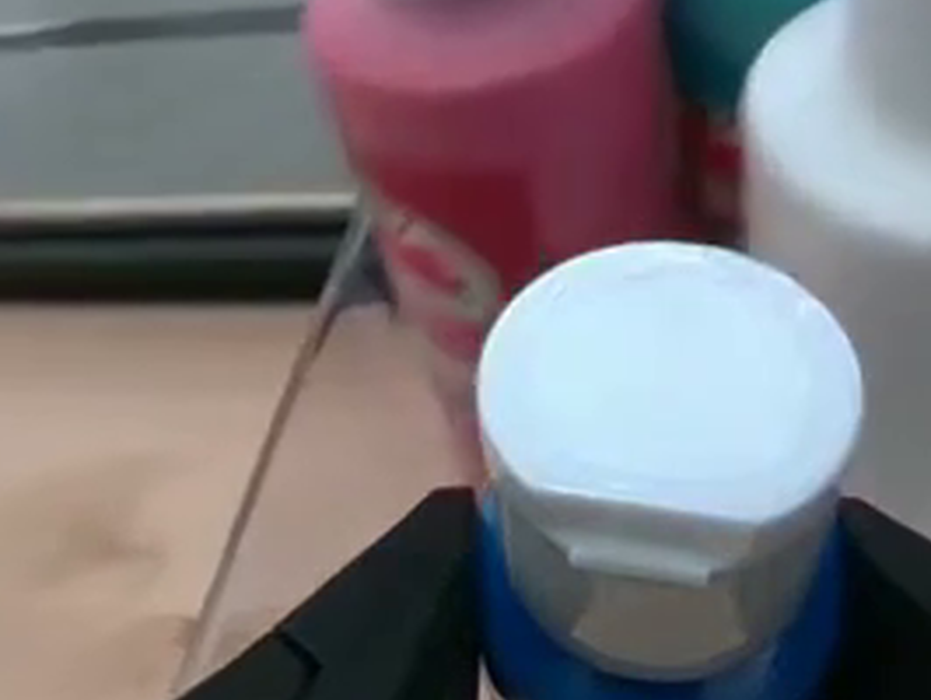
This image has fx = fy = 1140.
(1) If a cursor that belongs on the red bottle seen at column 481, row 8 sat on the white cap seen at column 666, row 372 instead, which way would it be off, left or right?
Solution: Right.
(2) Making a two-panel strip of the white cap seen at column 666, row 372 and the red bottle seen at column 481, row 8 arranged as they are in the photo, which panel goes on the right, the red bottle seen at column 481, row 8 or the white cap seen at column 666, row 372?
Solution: The white cap.
